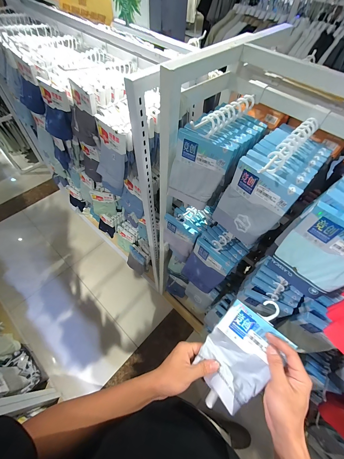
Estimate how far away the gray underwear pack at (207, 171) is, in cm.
46.1
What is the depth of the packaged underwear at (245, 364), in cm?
37.9
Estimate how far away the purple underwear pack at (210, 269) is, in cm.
62.0
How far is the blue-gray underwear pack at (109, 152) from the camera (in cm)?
59.4
